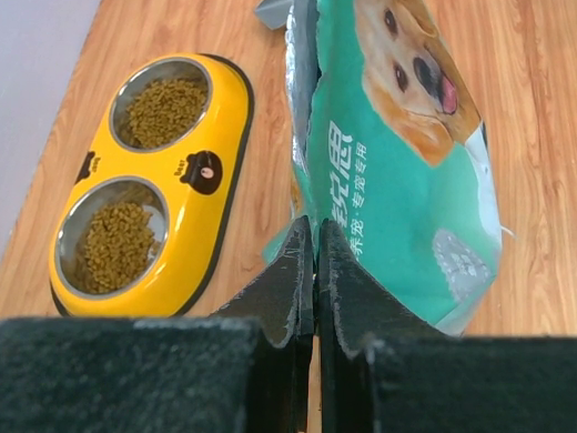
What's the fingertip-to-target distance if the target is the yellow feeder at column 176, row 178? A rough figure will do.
16 inches from the fingertips.

